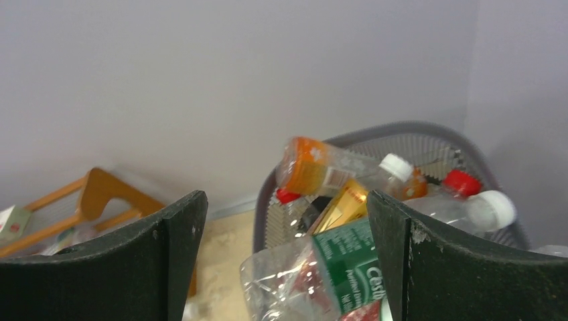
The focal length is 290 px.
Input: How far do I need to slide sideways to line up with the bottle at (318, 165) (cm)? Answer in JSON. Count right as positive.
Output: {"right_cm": 3.2}
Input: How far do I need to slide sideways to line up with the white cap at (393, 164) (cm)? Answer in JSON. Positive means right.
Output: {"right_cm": 10.2}
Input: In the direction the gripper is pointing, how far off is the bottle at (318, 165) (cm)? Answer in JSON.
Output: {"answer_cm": 10.9}
